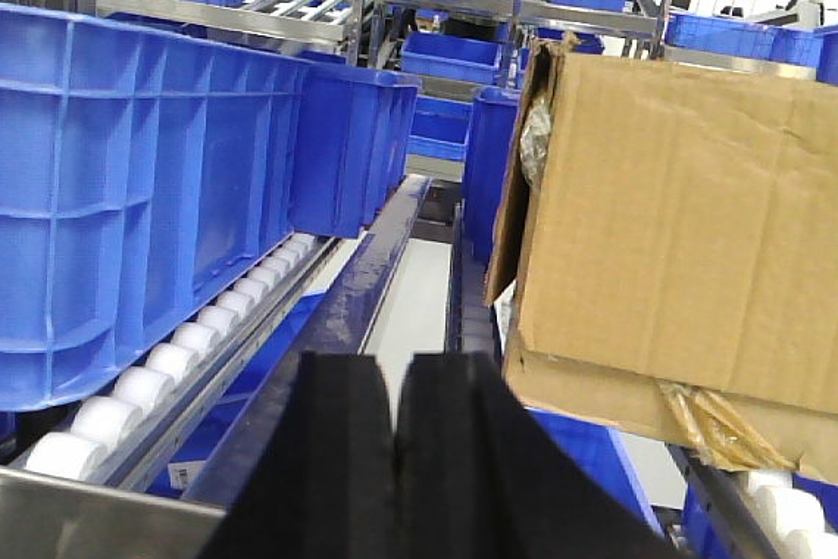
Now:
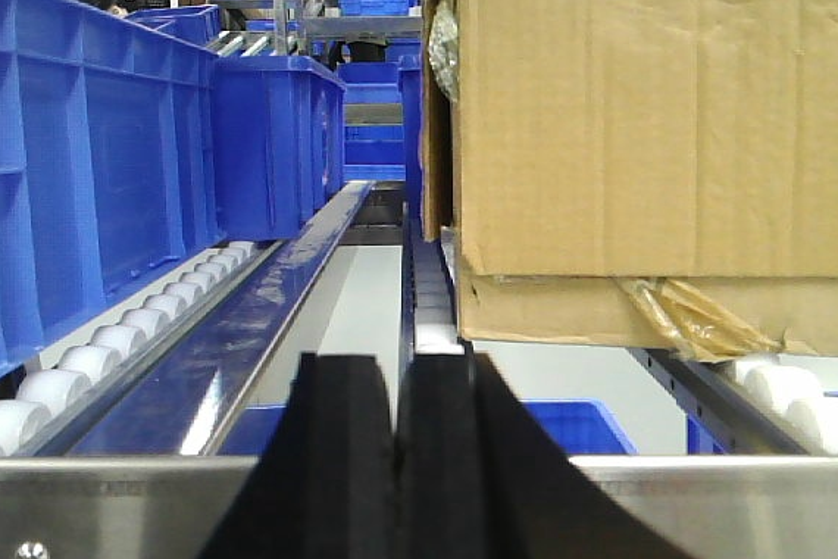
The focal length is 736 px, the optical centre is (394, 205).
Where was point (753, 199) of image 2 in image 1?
[796, 334]
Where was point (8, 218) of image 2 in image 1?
[130, 239]
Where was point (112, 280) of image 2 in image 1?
[197, 279]
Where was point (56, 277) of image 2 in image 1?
[157, 284]
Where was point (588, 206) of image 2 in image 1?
[642, 310]
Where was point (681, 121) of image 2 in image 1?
[743, 251]
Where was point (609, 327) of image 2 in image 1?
[640, 418]
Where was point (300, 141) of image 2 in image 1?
[374, 150]
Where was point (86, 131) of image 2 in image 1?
[200, 155]
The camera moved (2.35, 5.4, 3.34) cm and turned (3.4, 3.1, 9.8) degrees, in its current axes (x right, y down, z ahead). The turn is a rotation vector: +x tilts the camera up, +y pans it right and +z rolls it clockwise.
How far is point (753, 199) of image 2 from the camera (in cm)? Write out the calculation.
Same point in image 1: (796, 334)
Lens distortion: small
With the camera's turn undone = (796, 334) rotated by (-3.4, -3.1, -9.8) degrees = (769, 309)
Shift in y = 309 - 199 = 110 px
Pixels from centre = 309 - 205 = 104 px
Depth = (focal length * move down - pixels from centre * move ahead) / shift = (736 * 5.4 - 104 * 3.34) / 110 = (3974.4 - 347.36) / 110 = 3627.04 / 110 = 33.0 cm
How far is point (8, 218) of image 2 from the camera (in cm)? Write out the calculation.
Same point in image 1: (130, 239)
Lens distortion: small
With the camera's turn undone = (130, 239) rotated by (-3.4, -3.1, -9.8) degrees = (96, 333)
Shift in y = 333 - 218 = 115 px
Pixels from centre = 333 - 205 = 128 px
Depth = (focal length * move down - pixels from centre * move ahead) / shift = (736 * 5.4 - 128 * 3.34) / 115 = (3974.4 - 427.52) / 115 = 3546.88 / 115 = 30.8 cm
